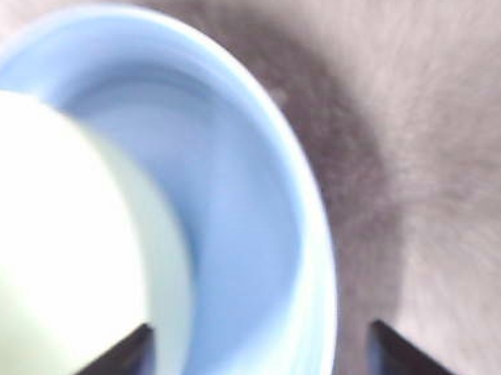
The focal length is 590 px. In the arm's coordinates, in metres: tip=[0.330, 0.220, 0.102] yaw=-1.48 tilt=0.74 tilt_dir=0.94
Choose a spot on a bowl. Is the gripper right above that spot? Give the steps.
Bowl: pixel (0, 282)
Where the gripper would land: (388, 315)
Offset right in the image ~ -0.151 m
Offset up in the image ~ 0.006 m
Image right, in the arm's axes = (cos(yaw), sin(yaw)) = (cos(-1.48), sin(-1.48)) = (0.091, -0.996)
Image up, in the arm's axes = (-sin(yaw), cos(yaw)) = (0.996, 0.091)
Move = offset right * image right + offset up * image up = -0.151 * (0.091, -0.996) + 0.006 * (0.996, 0.091) = (-0.008, 0.151) m
Target = tip + move = (0.330, 0.220) + (-0.008, 0.151) = (0.322, 0.371) m
Length of the move = sqrt((-0.008)**2 + 0.151**2) = 0.151 m
Lined up (within 0.02 m)? 0.151 >= 0.02, so no
